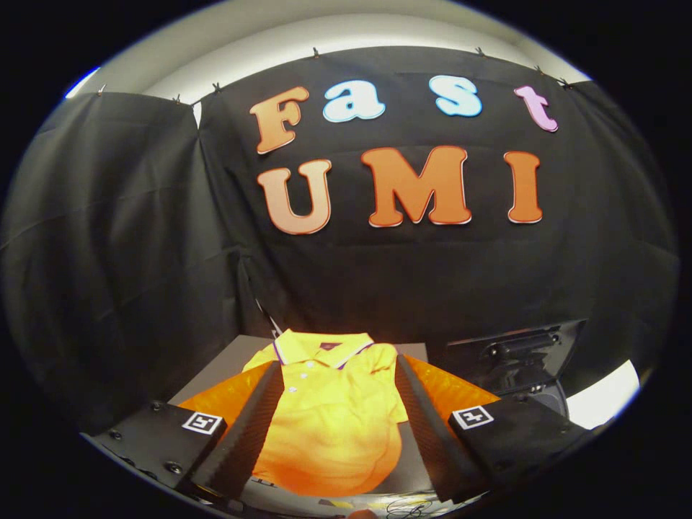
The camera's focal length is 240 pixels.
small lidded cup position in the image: Not found
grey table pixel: 217,375
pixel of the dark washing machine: Not found
